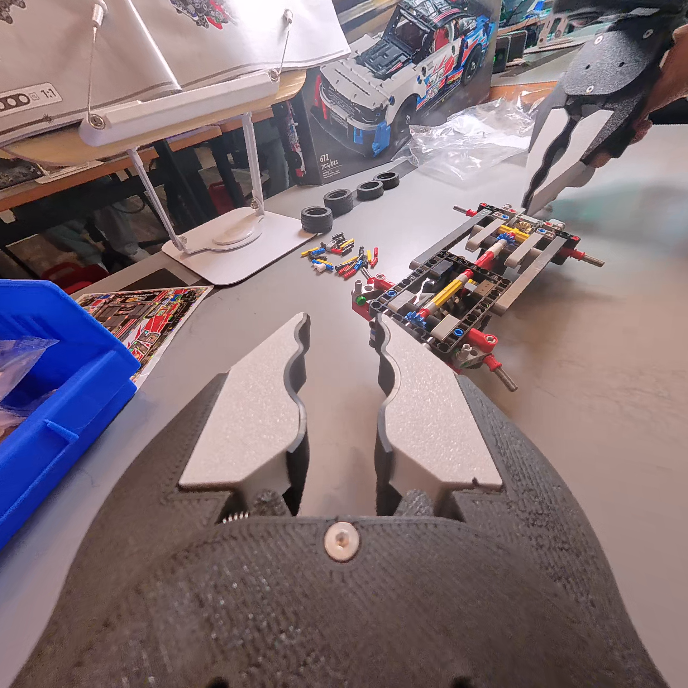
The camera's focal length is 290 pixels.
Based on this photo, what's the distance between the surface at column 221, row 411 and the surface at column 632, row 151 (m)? 0.633 metres
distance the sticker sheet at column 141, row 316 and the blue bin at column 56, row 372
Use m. 0.101 metres
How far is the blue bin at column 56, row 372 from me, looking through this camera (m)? 0.249 metres
